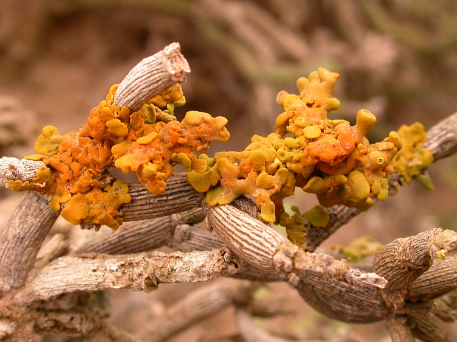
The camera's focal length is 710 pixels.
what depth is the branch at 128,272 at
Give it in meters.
0.109 m or so.
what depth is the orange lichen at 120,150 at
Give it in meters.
0.101 m or so.
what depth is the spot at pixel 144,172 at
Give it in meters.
0.098 m or so.
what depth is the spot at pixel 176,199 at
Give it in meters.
0.107 m or so.
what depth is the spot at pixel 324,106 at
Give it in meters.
0.111 m or so.
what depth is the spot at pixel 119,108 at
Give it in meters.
0.101 m or so.
